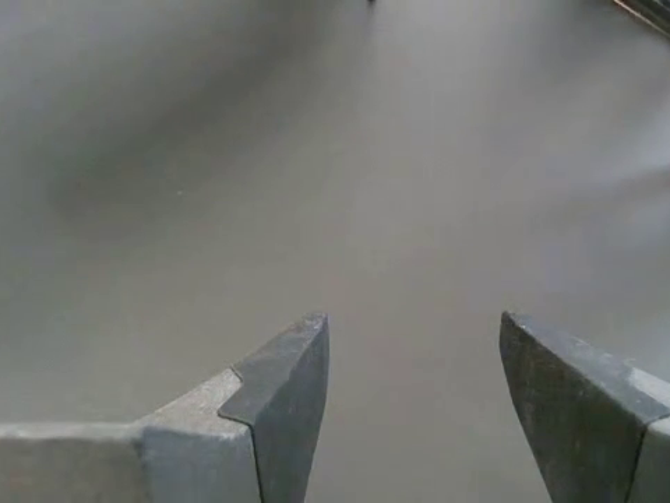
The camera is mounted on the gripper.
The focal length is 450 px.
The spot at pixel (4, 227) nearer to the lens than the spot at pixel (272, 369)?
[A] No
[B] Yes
[A] No
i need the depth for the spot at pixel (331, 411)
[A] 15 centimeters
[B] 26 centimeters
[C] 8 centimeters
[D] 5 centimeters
[B] 26 centimeters
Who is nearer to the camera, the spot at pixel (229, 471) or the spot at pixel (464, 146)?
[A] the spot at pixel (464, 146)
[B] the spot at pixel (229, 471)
[B] the spot at pixel (229, 471)
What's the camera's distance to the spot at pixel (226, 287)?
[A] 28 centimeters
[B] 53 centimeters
[A] 28 centimeters
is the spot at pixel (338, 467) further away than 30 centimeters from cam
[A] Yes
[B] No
[B] No
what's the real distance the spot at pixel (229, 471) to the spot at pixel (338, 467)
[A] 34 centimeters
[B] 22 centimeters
[B] 22 centimeters
